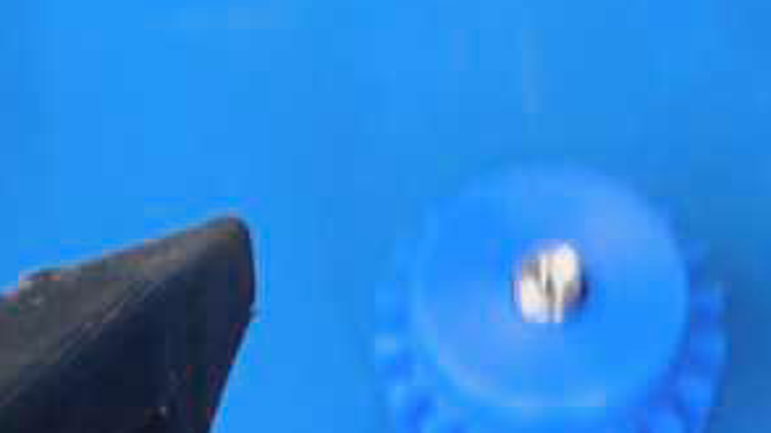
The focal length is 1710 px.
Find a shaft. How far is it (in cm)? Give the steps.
Position in the image: (549, 279)
Edges: (549, 245), (549, 321)
Apparent span = 321 - 245 = 76 px
True span ~ 1.4 cm
Distance from the camera = focal length * true span / apparent span = 1710 * 1.4 / 76 = 31.5 cm
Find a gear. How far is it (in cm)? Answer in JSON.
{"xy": [554, 363], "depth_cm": 28.8}
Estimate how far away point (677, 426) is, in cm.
29.9
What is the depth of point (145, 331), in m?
0.126
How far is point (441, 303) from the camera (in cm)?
29.3
